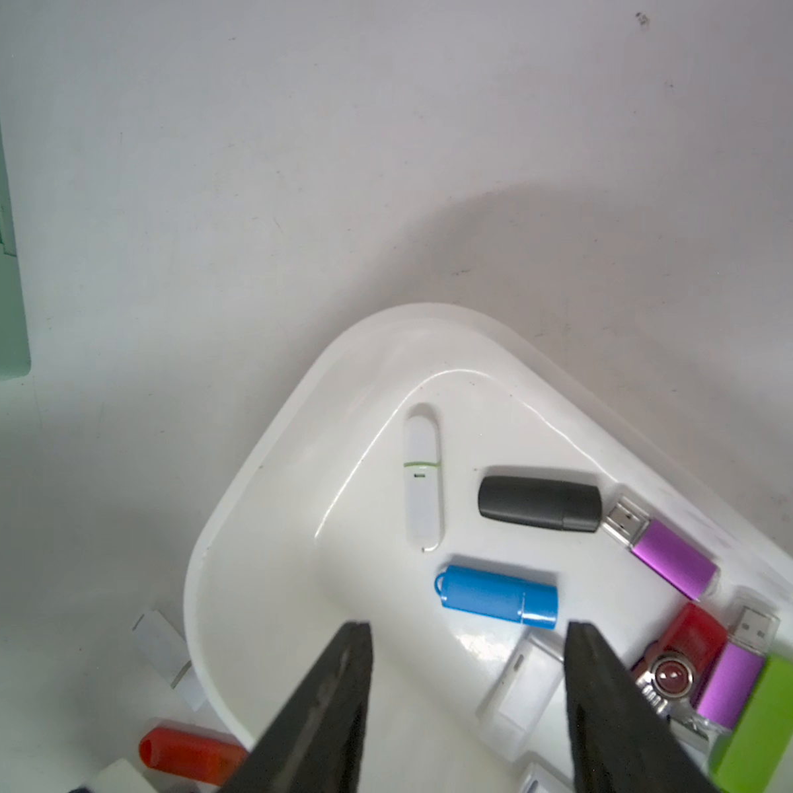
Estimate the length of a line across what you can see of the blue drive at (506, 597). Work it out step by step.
Real size ≈ 5.4 cm
Edges: (434, 582), (557, 609)
Apparent size = √((557 - 434)² + (609 - 582)²) = 126 px
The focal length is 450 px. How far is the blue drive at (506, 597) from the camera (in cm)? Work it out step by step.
Depth = focal length · real size / apparent size = 450 · 5.4 / 126 = 19.3 cm
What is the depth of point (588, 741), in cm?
7.7
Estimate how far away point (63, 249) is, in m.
0.239
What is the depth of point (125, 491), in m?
0.235
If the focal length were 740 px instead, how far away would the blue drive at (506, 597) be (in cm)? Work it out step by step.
Depth = focal length · real size / apparent size = 740 · 5.4 / 126 = 31.7 cm
